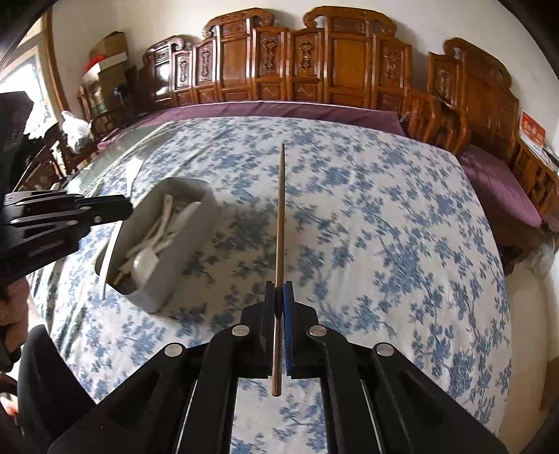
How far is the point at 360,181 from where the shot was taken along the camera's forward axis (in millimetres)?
376

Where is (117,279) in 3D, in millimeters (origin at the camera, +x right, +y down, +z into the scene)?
(-248, 68, 260)

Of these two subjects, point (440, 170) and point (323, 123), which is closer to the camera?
point (440, 170)

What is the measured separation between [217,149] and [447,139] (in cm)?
84.6

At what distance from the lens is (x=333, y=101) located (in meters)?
1.02

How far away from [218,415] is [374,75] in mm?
1327

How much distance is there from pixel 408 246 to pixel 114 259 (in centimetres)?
45.0

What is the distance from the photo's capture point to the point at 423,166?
0.41 m

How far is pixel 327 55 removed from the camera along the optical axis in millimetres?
855

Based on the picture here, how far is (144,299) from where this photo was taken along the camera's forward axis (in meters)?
0.21

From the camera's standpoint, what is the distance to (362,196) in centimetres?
35.1

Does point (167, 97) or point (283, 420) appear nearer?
point (283, 420)

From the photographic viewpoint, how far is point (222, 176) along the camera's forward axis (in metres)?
0.41

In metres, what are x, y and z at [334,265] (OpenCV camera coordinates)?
(0.073, 0.039, 0.270)

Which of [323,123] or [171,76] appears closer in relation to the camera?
[323,123]

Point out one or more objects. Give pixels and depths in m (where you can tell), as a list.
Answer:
- fork (108, 256)
- blue-flowered cloth (384, 227): 0.303 m
- tray (190, 244): 0.281 m
- thin wooden chopstick (281, 209)

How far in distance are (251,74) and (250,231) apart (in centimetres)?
125.2

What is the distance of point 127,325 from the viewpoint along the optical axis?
0.733 feet
